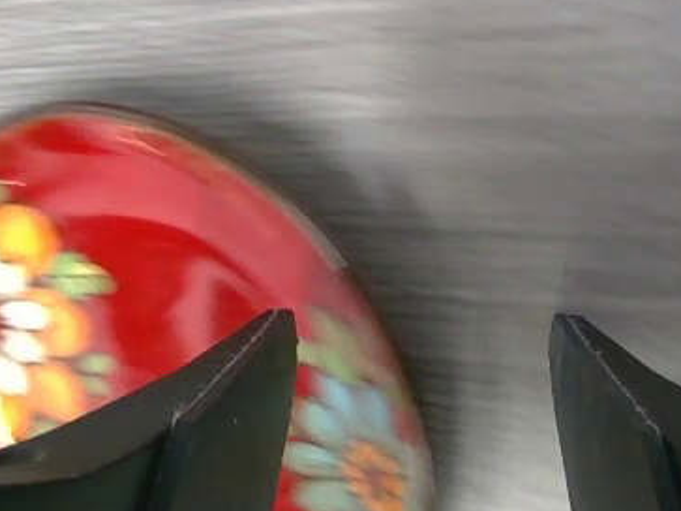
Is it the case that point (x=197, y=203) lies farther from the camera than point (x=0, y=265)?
Nope.
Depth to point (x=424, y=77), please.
0.15 m.
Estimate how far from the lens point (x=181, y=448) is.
0.09 m.
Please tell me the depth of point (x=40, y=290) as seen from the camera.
0.19 m.
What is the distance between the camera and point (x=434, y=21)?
0.14 m.
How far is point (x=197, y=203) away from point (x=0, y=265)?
0.06 m.
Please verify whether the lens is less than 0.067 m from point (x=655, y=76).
Nope.
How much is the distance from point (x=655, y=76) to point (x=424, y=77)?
0.05 m.
